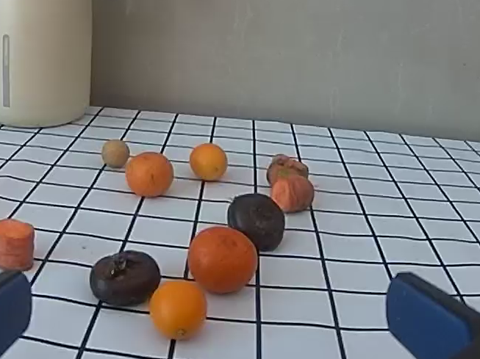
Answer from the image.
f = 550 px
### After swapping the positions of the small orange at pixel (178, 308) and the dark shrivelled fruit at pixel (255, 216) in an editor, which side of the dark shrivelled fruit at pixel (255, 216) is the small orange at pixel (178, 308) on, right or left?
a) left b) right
b

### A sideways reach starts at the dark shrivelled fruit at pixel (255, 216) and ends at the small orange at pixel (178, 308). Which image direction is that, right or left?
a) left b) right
a

